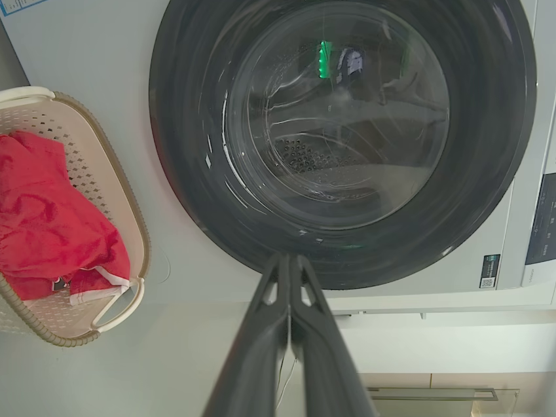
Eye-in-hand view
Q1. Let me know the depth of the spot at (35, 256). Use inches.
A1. 15.9 in.

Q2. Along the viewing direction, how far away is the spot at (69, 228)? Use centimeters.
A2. 43.1 cm.

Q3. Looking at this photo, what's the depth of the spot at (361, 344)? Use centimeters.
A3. 349.2 cm.

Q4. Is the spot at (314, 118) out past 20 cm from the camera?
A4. Yes.

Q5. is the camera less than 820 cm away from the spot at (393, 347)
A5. Yes.

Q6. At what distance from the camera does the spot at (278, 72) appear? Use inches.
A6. 17.5 in.

